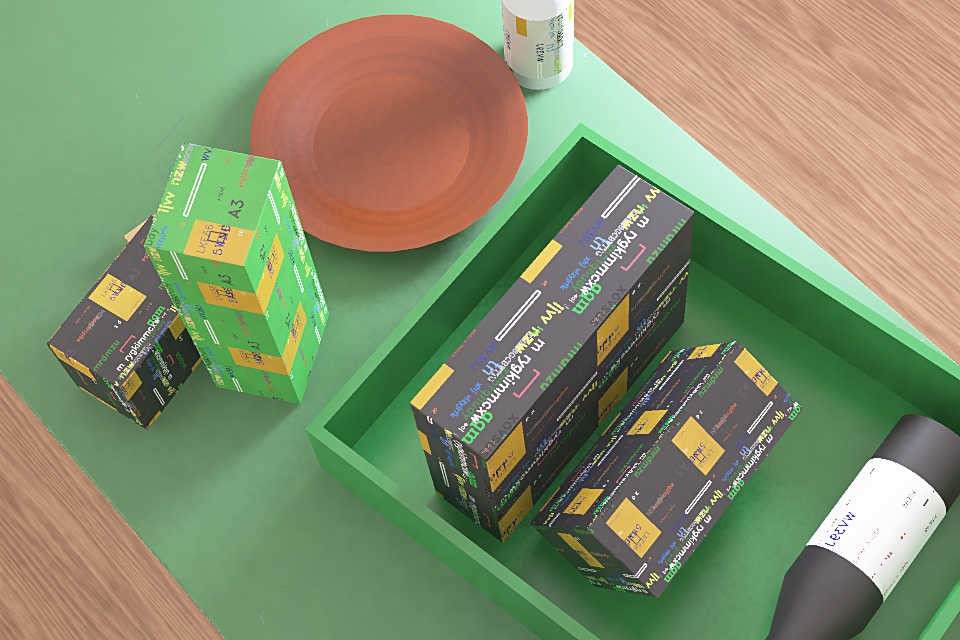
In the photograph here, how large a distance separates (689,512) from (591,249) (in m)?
0.176

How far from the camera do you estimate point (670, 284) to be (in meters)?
1.030

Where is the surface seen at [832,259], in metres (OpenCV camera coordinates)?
(0.260, -0.045, 1.140)

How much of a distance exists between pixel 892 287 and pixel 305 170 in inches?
37.92

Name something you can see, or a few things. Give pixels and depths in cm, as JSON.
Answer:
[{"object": "plate", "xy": [392, 131], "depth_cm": 120.2}]

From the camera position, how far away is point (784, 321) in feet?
3.665

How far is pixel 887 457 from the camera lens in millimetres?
1015

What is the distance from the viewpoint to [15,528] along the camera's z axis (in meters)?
1.821

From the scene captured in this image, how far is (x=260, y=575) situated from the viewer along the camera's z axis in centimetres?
105.8

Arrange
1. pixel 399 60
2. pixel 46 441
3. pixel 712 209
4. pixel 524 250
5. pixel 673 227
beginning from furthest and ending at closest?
pixel 46 441 → pixel 399 60 → pixel 524 250 → pixel 712 209 → pixel 673 227

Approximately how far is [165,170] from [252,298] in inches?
11.25

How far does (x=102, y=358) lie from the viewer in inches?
41.31

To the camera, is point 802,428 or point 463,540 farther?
point 802,428

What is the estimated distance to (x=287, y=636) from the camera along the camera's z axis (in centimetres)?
103.9

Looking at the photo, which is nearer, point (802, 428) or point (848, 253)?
point (802, 428)

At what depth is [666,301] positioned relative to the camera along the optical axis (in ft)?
3.434

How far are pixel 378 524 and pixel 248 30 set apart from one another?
1.432 ft

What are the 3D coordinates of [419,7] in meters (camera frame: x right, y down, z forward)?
(-0.049, -0.254, 1.256)
